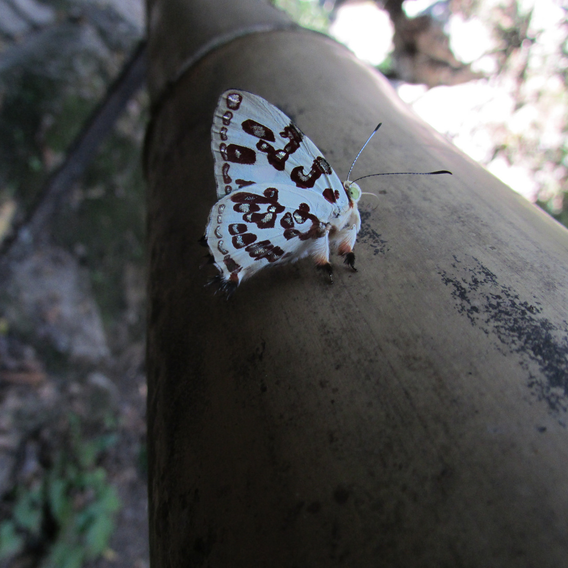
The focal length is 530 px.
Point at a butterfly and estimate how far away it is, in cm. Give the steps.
Location: (273, 194)
Endpoints: (232, 89), (330, 278)
Size in the image = √((330 − 232)² + (278 − 89)²) = 213 px
True size ≈ 2.4 cm
Depth = focal length × true size ÷ size in the image = 530 × 2.4 ÷ 213 = 6.0 cm
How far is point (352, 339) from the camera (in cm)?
4.6
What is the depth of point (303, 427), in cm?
4.2
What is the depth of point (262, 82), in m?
0.07
